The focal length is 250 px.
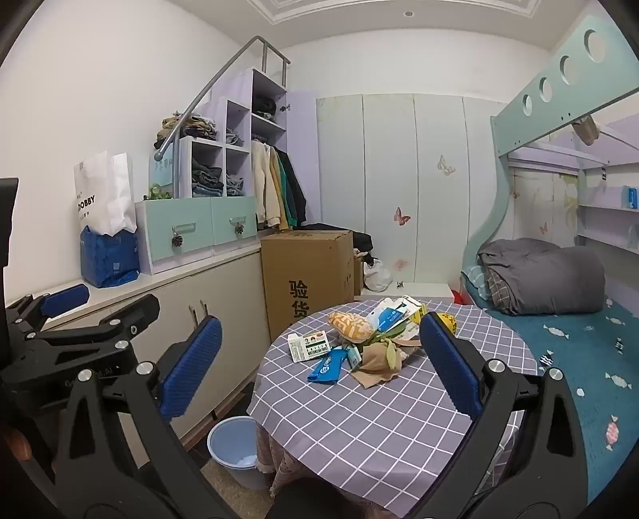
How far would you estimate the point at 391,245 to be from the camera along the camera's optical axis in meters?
1.80

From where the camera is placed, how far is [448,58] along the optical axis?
1.38 m

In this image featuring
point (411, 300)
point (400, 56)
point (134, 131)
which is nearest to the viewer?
point (411, 300)

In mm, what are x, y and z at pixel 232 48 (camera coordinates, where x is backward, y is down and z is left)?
(-1497, -1692, 765)

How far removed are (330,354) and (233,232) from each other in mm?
1003

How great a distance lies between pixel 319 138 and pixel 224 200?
1.02 meters

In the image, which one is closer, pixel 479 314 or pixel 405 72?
pixel 479 314

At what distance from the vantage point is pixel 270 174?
1472 millimetres

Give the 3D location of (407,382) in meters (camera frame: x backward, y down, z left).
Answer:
(-0.352, 0.231, -0.145)

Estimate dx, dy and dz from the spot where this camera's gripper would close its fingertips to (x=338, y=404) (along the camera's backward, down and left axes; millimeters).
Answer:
(-190, 205, -24)

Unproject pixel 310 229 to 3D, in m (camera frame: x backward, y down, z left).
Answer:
(-1.741, -0.120, 0.078)

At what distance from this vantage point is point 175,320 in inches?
31.39

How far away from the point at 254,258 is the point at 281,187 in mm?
502

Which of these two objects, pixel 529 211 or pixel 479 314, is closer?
pixel 479 314

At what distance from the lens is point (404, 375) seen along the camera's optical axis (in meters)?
0.37

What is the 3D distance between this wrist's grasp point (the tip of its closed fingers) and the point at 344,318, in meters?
0.37

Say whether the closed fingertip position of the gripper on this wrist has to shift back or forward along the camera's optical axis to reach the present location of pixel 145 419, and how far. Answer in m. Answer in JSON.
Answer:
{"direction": "back", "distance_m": 0.086}

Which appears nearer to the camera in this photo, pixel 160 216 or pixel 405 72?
pixel 160 216

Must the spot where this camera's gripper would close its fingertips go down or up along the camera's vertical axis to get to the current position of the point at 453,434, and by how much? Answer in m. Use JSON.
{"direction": "down", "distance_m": 0.216}

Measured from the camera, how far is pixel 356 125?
173.5cm

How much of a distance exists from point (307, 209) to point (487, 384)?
6.134ft

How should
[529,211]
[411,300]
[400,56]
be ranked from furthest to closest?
1. [400,56]
2. [529,211]
3. [411,300]

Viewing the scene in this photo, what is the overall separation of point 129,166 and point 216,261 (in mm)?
583

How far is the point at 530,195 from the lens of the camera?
1.34m

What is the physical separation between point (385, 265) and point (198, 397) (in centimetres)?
153.5

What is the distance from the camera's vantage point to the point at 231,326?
1.12 m

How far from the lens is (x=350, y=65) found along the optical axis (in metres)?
1.66
